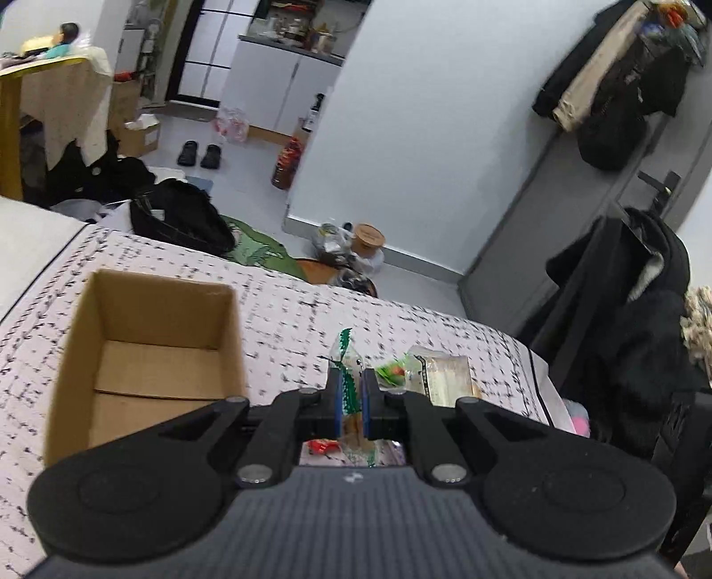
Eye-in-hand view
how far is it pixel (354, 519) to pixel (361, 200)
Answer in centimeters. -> 144.6 cm.
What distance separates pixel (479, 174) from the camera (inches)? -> 51.7 in.
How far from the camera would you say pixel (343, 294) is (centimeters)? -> 51.4 cm.
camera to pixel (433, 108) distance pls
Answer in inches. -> 44.6 in.
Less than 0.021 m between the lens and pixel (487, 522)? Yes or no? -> No.
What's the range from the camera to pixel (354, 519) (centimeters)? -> 4.7 cm.
